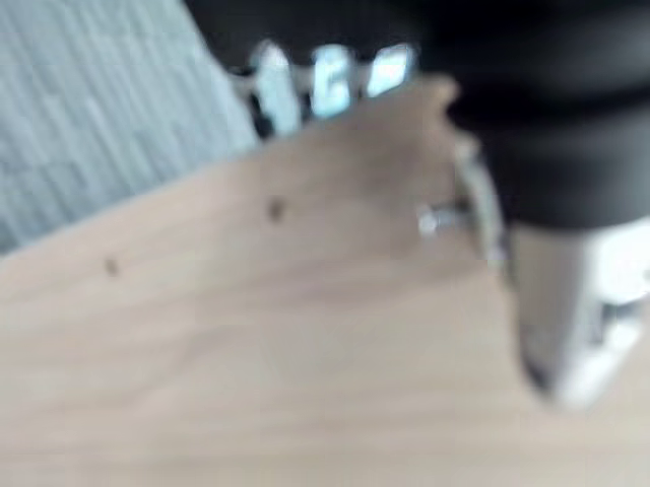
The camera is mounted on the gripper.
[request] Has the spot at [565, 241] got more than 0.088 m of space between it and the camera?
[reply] nope
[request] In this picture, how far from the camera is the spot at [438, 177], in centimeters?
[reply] About 14.7 cm.
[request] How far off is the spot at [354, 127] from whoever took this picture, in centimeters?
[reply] Somewhere near 14.9 cm.
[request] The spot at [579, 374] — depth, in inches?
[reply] It's about 3.6 in away.
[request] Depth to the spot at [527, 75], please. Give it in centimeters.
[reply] Around 5.4 cm.
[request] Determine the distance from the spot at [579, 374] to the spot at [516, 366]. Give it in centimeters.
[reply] approx 7.9 cm
